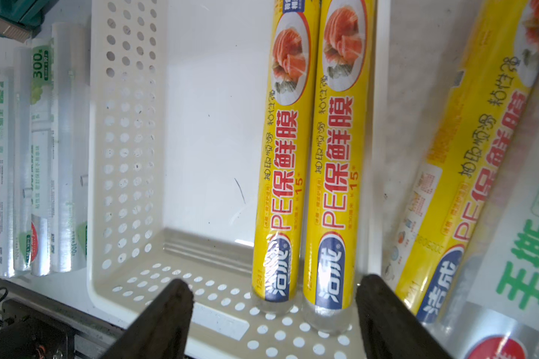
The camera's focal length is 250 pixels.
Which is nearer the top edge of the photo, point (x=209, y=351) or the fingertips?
the fingertips
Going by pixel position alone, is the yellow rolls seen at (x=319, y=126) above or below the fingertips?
above
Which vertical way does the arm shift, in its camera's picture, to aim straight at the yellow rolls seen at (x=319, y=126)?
up
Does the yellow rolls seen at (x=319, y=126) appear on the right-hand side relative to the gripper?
yes
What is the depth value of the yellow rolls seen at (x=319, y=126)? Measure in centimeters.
18.9cm
